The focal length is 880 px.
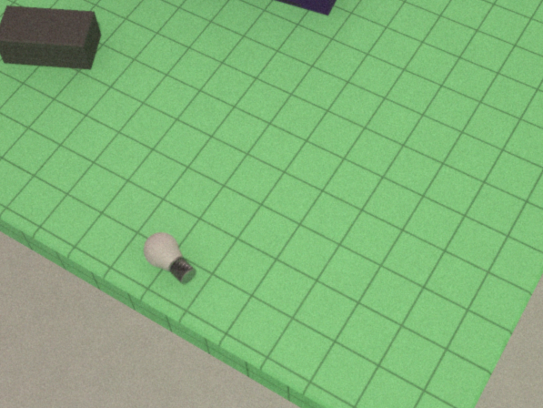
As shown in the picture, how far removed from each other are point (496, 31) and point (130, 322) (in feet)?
3.319

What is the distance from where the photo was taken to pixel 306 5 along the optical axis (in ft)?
2.066

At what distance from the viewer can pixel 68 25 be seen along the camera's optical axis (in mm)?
600

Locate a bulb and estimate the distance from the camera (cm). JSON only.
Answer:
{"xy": [167, 256], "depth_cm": 51.6}

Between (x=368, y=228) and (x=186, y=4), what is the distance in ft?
0.739

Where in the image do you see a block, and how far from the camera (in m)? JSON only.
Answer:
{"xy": [48, 37], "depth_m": 0.595}

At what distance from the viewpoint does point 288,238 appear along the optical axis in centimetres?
53.9

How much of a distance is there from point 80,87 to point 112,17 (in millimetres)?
66

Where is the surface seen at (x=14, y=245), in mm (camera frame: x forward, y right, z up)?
(1575, -464, -75)

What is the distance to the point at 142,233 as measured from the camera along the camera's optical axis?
544 millimetres

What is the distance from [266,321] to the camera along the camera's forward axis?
51.1 cm

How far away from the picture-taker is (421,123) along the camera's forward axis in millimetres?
579

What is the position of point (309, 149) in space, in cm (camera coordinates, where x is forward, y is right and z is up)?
(57.2, 2.5, 3.5)

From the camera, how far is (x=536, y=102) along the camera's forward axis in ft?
1.916

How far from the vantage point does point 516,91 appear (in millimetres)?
589
